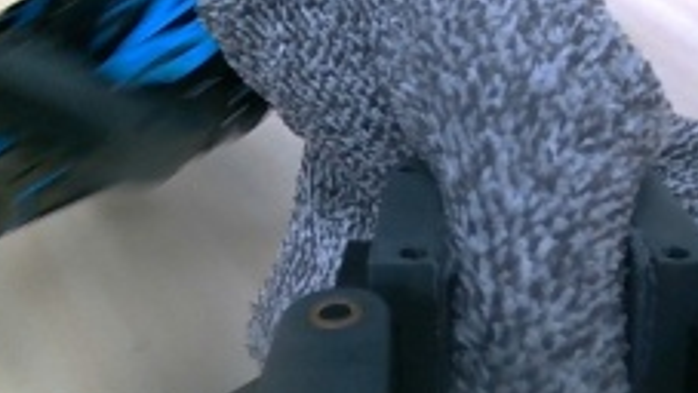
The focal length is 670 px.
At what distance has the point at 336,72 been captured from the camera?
9.9 centimetres

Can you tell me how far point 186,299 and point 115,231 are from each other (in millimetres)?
43

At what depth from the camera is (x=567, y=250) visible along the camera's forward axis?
0.247 ft

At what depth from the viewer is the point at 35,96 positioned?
4.93 inches

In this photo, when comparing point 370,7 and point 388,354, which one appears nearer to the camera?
point 388,354

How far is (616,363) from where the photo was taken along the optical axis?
76mm

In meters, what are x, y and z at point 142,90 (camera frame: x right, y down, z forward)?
(-0.039, -0.021, 0.135)

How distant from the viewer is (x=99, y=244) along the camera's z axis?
0.254m

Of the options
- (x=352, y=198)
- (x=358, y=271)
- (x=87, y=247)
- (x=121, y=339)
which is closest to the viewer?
(x=358, y=271)

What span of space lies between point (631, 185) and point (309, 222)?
5.3 centimetres

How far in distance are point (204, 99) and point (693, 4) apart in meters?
0.186

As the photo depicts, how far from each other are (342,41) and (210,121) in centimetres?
5.1

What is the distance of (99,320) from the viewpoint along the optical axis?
0.784ft

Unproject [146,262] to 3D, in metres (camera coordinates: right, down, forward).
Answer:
(-0.068, 0.022, 0.245)

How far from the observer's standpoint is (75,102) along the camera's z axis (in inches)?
5.03

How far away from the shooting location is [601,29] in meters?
0.079

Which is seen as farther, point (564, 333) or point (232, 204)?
point (232, 204)

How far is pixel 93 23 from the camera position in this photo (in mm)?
163

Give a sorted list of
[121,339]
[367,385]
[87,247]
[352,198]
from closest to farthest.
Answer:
[367,385] < [352,198] < [121,339] < [87,247]

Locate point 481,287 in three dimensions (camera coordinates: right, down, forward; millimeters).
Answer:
(16, 11, 79)

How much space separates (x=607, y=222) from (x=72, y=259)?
220 mm

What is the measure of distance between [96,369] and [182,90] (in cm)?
12.9
